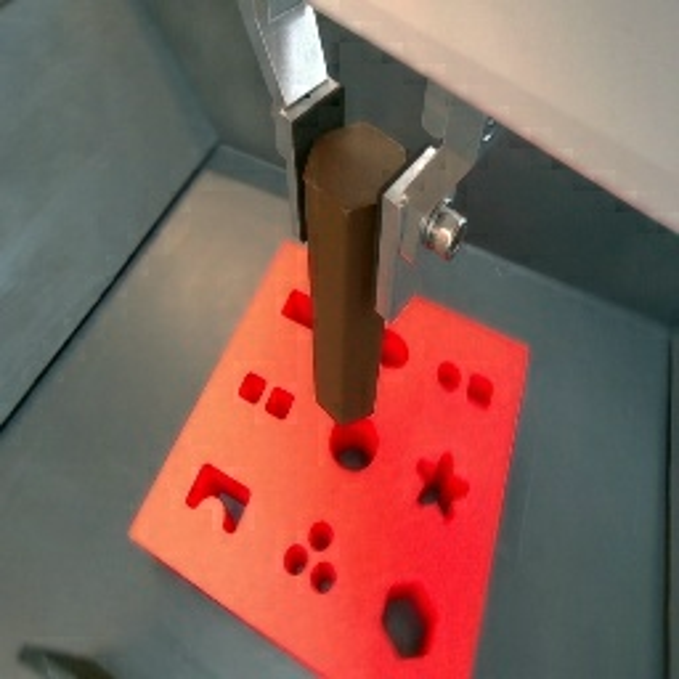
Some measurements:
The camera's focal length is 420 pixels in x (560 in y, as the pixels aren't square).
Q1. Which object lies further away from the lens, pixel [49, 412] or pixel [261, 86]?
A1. pixel [261, 86]

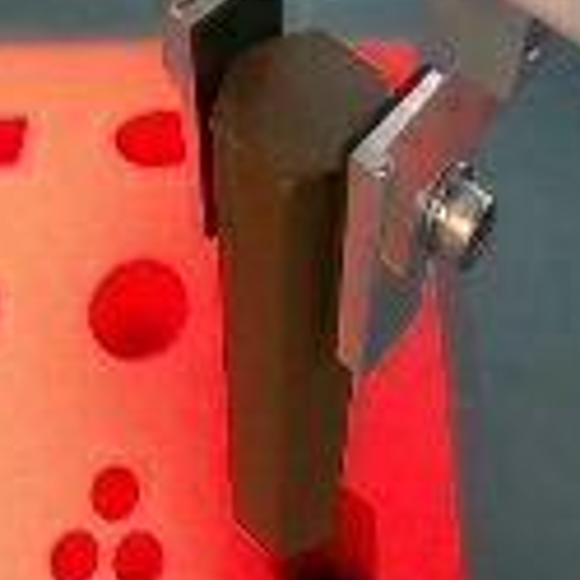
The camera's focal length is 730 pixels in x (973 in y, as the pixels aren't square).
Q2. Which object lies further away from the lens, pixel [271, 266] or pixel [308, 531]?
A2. pixel [308, 531]

